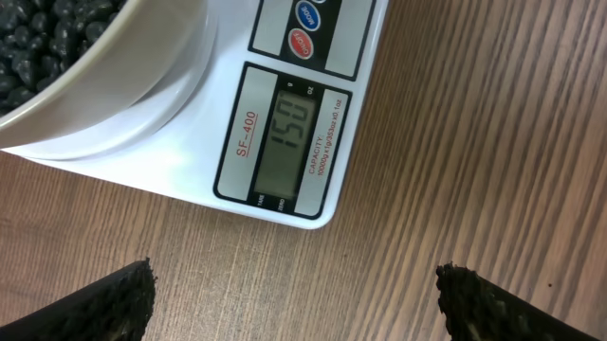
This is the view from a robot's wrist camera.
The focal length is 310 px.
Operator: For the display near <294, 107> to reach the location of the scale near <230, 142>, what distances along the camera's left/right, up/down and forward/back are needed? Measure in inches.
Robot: 1.2 in to the left, 0.7 in down, 0.1 in back.
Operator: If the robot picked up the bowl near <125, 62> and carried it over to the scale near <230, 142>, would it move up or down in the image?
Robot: Down.
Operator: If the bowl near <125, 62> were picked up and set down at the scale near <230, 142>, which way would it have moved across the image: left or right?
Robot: Right.
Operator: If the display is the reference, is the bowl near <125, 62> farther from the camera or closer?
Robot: Closer.
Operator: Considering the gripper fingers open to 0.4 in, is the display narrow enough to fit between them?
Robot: No.
